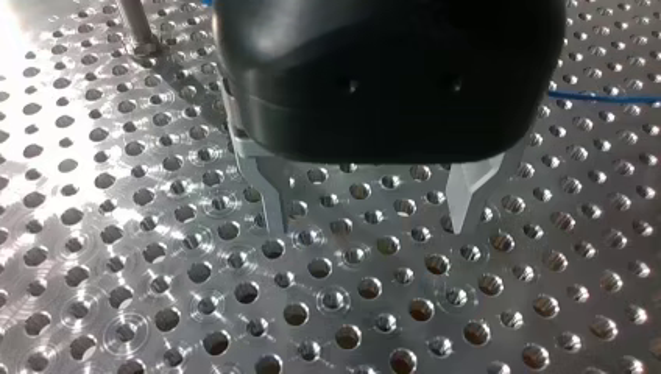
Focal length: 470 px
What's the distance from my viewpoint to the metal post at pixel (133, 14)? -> 234 millimeters
